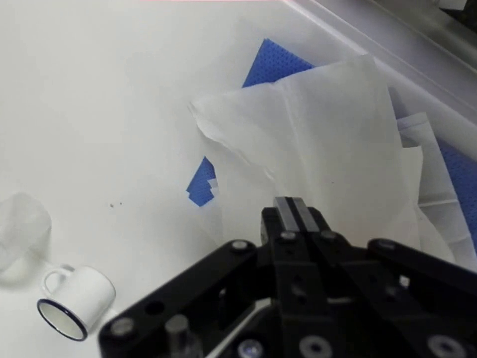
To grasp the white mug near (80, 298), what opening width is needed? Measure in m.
Approximately 0.109 m.
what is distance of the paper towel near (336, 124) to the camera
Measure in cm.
Approximately 25.6 cm.
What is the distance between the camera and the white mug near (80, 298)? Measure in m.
Approximately 0.513 m.
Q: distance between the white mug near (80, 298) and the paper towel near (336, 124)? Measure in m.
Approximately 0.452 m.
